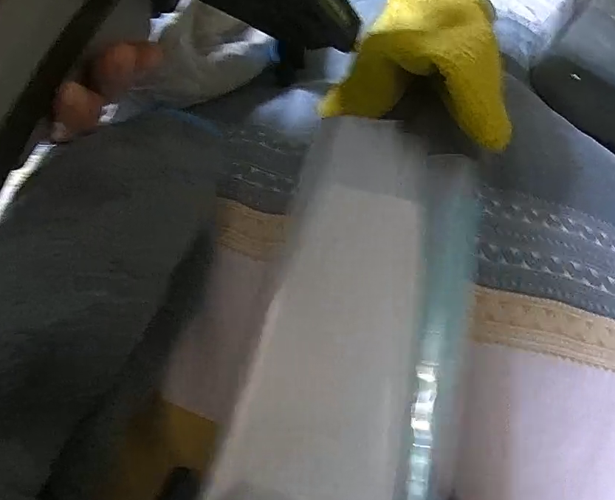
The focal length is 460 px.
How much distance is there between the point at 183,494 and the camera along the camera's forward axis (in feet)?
0.298

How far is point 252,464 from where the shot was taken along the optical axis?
0.089m

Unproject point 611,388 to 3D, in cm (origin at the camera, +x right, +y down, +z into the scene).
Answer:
(9.8, 3.8, 11.9)

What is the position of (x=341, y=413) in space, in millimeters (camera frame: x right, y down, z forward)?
(8, 36, 97)

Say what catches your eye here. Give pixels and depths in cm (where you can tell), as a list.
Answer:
- blurred white flat packet [335,337]: 10.8 cm
- yellow cloth [431,49]
- dark grey cloth [17,337]

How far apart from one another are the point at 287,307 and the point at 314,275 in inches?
0.50

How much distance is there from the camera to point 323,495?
0.086 m

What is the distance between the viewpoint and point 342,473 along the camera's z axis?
8.9cm

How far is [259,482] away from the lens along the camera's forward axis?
0.284 feet

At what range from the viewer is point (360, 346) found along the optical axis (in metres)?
0.107

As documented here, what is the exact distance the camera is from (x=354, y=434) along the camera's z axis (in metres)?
0.094

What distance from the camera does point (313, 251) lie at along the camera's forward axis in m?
0.126
